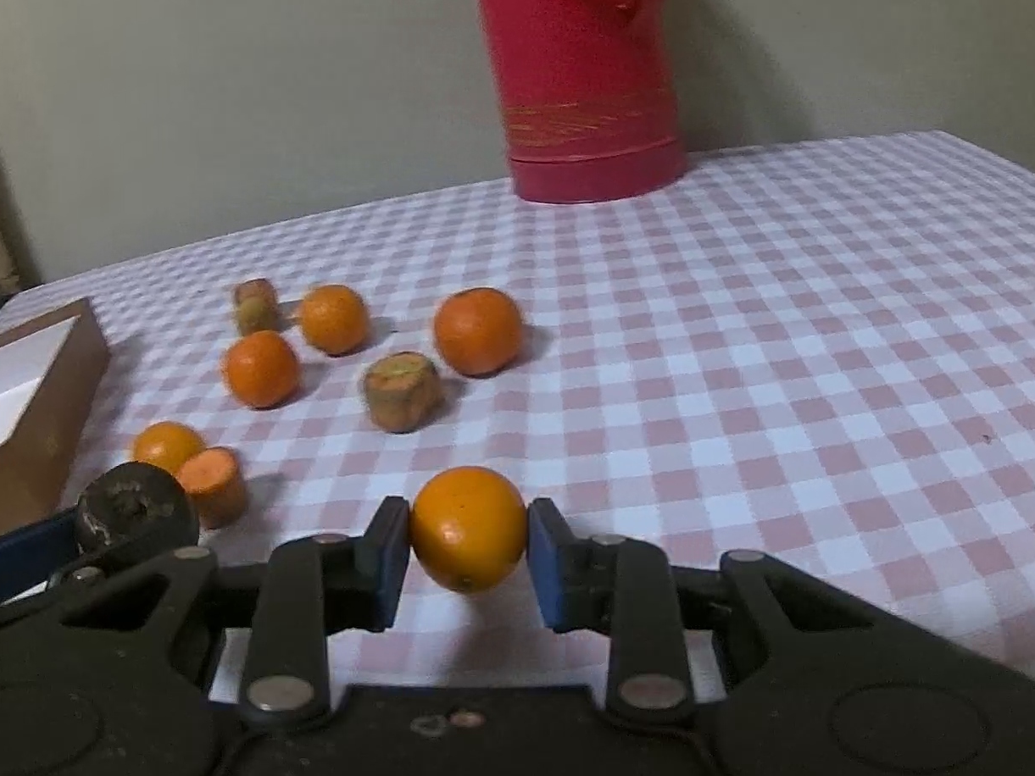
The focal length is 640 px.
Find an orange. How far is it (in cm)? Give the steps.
Pixel: (470, 528)
Edges: (468, 466), (468, 594)
Apparent size = 594 - 466 = 128 px
Actual size: about 2.9 cm
Distance from the camera = focal length * actual size / apparent size = 640 * 2.9 / 128 = 14.5 cm
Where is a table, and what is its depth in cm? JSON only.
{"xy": [866, 331], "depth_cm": 24.1}
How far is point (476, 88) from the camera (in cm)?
57.3
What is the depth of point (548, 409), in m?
0.248
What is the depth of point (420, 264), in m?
0.420
